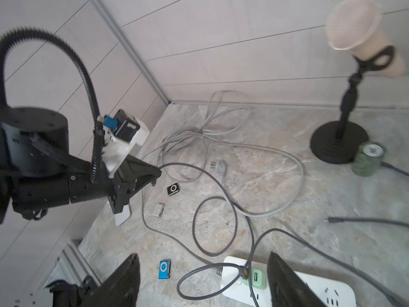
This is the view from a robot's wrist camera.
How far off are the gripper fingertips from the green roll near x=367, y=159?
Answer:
approx. 407 millimetres
